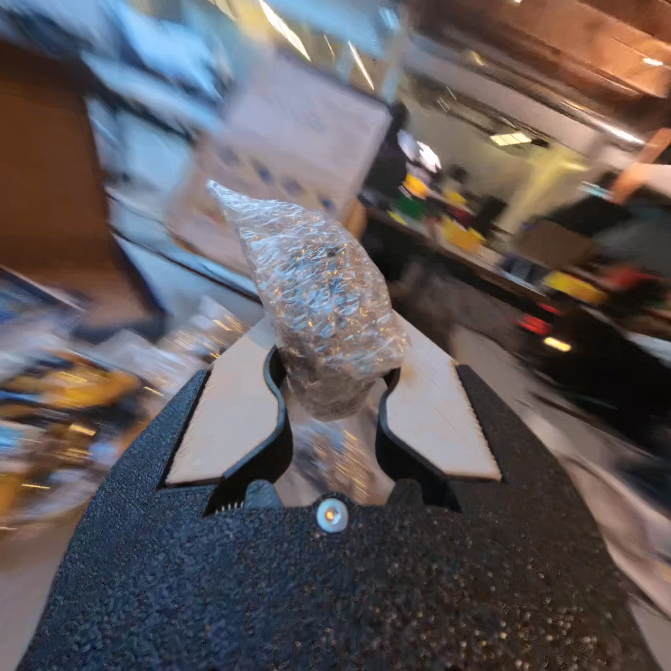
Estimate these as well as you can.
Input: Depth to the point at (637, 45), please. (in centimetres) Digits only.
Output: 411.5
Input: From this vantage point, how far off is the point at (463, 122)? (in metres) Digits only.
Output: 4.939
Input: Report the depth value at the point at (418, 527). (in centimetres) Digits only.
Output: 5.0
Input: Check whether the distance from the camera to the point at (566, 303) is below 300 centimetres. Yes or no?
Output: yes
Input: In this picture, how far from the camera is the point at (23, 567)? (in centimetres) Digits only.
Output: 22.0
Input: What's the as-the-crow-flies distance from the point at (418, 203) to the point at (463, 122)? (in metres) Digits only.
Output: 4.563
